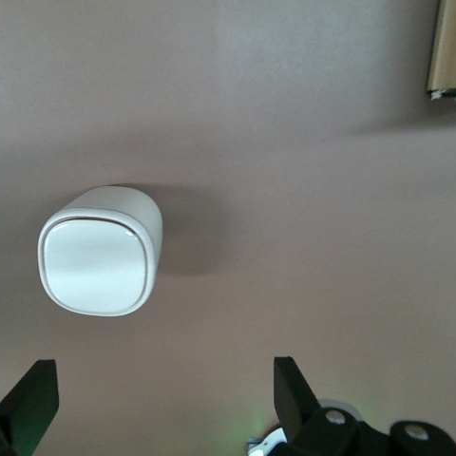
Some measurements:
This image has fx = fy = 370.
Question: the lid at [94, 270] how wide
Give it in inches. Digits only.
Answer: 4.7

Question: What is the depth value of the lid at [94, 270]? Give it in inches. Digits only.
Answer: 16.0

